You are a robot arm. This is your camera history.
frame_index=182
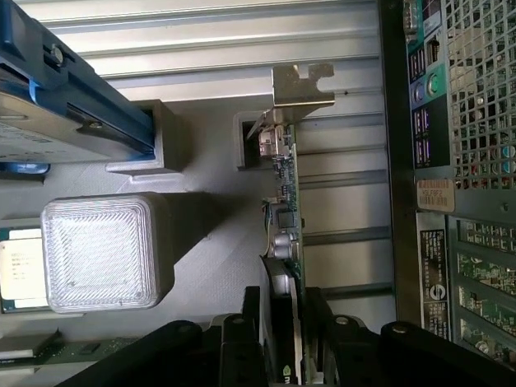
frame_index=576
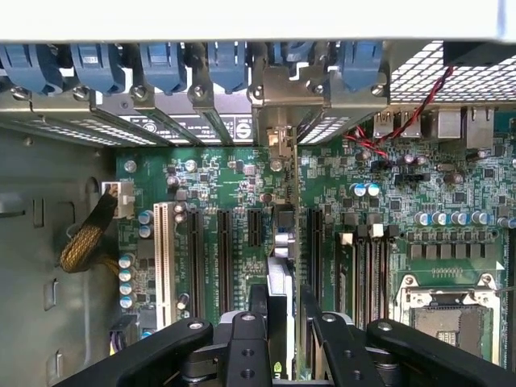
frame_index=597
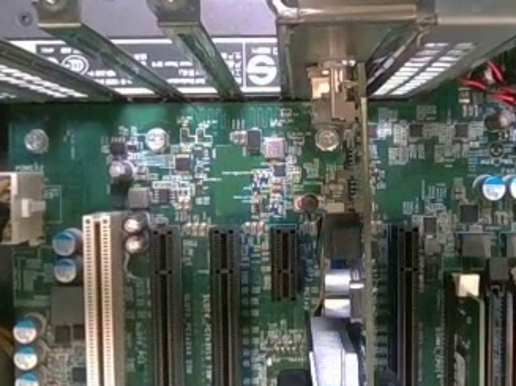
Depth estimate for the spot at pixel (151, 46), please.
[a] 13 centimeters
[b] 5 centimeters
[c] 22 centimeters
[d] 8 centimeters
a
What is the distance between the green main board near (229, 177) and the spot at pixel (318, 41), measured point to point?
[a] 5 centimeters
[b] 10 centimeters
b
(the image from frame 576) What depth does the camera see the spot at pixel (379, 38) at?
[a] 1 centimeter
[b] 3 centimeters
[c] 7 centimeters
c
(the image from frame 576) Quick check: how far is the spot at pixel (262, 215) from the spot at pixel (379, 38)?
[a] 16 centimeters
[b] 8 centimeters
a
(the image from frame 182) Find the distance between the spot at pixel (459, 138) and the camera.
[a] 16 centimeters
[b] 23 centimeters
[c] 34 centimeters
a
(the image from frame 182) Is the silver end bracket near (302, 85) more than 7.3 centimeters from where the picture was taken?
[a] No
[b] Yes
b
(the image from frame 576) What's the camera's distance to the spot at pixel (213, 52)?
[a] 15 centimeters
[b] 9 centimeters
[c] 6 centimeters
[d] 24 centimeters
b
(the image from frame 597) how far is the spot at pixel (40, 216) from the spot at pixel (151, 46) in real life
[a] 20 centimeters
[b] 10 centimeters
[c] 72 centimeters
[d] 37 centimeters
b
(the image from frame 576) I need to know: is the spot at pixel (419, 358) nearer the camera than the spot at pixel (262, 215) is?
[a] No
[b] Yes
b
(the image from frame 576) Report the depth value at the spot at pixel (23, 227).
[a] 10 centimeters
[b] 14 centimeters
b
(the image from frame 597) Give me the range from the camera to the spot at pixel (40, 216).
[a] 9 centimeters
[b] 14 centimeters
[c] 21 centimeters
c
